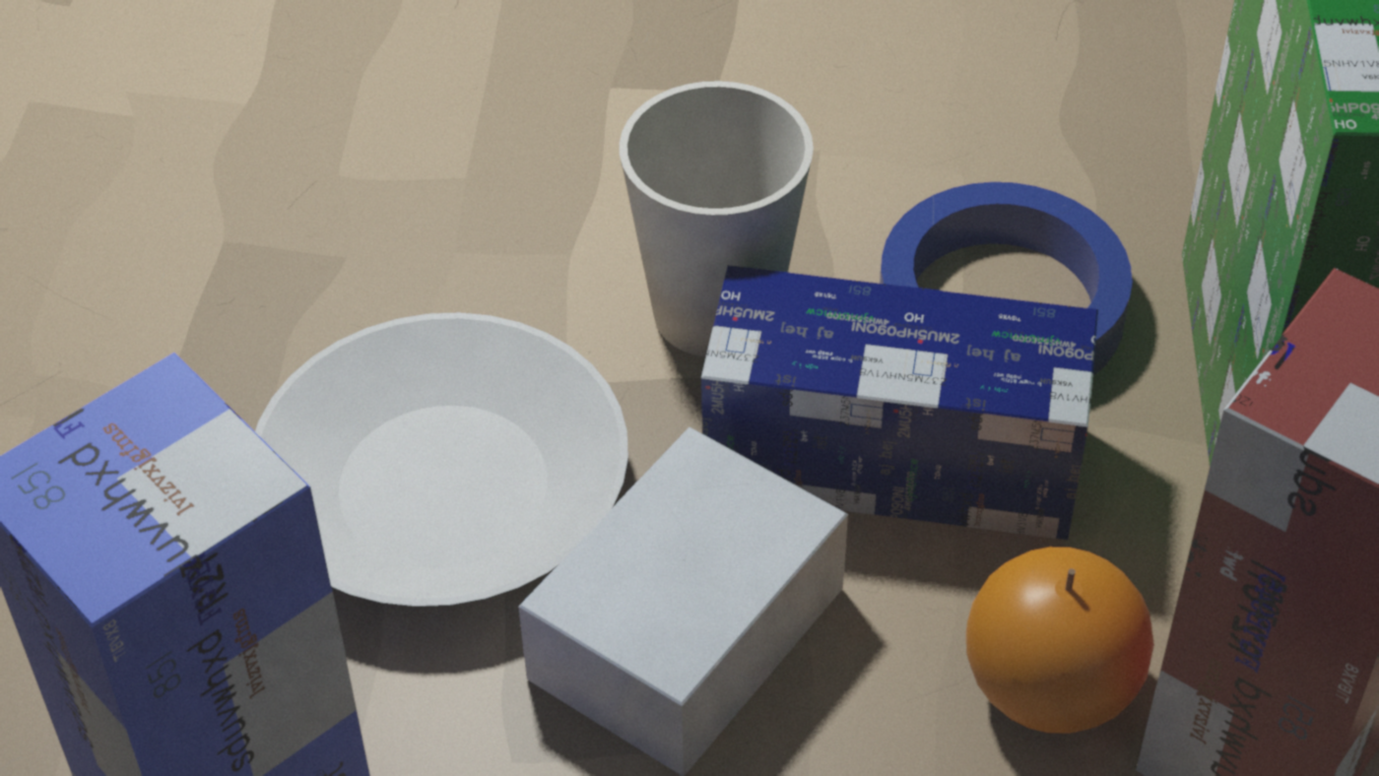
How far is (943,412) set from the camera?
2.871 feet

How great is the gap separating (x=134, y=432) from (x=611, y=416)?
0.274 meters

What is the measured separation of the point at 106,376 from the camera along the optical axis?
3.212 ft

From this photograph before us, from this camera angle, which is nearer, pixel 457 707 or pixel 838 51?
pixel 457 707

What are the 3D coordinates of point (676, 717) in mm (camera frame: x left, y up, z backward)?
(5, -113, -824)

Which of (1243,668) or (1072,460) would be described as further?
(1072,460)

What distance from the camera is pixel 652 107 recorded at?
37.23 inches

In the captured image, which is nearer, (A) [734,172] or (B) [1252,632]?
(B) [1252,632]

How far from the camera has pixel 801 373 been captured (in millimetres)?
884

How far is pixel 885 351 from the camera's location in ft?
2.924

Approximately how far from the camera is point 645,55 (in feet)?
3.628

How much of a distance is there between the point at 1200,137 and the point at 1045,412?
0.817ft

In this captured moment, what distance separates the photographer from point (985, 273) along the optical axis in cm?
101.2

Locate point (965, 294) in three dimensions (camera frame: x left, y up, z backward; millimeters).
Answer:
(-105, 35, -910)

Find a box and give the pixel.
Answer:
(904,397)

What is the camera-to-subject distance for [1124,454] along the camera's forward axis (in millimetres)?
947

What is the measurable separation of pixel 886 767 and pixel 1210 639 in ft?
0.447

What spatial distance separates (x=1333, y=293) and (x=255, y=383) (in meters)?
0.447
